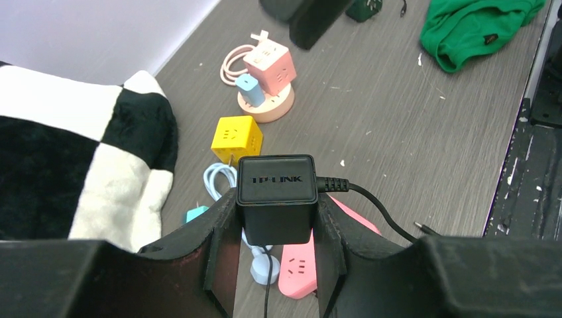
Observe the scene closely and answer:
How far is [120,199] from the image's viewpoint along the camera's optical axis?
412mm

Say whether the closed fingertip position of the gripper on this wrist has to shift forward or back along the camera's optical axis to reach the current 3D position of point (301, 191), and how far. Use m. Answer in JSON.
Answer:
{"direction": "back", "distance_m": 0.030}

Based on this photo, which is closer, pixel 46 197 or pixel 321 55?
pixel 46 197

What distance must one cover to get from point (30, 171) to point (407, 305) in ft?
1.433

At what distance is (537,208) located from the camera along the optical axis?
12.90 inches

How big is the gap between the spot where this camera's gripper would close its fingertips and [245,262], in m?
0.279

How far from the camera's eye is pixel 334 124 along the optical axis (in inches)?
18.43

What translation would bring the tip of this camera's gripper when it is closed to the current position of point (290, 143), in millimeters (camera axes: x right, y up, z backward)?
(19, 47, -325)

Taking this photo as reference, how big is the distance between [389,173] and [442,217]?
0.281 feet

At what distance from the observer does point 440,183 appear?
374mm

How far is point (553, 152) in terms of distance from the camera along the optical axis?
1.155 feet

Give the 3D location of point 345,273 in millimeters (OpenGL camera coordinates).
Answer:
(16, -27, -70)

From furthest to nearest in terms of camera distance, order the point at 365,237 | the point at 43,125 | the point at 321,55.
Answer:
the point at 321,55 > the point at 43,125 > the point at 365,237

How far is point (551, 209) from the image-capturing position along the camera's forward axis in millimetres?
323

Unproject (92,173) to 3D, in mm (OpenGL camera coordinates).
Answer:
(-256, -18, -386)

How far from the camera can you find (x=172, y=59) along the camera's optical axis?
27.37 inches

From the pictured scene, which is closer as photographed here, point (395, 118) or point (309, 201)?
point (309, 201)

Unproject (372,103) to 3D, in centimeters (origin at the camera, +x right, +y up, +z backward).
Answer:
(15.0, 9.3, -46.6)

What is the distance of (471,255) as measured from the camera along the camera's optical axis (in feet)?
0.109

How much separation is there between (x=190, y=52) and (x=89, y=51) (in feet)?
0.682

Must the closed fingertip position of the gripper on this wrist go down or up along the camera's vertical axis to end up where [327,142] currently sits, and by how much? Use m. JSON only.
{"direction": "up", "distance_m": 0.047}

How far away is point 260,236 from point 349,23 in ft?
1.846

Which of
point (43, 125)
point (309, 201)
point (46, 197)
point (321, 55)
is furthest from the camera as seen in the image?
point (321, 55)

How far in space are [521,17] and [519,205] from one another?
30.1cm

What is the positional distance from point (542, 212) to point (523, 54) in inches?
10.07

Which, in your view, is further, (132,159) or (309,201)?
(132,159)

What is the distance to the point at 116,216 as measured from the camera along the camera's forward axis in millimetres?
401
